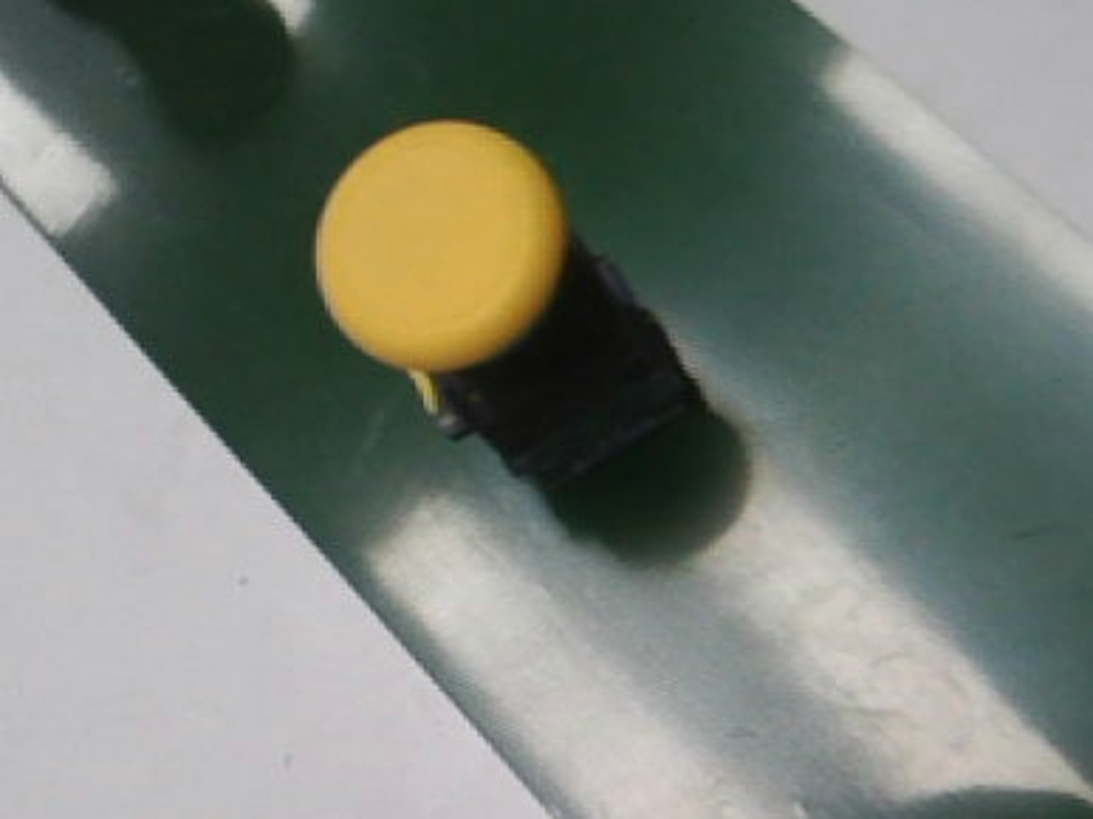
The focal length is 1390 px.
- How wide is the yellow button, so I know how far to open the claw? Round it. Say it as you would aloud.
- Three centimetres
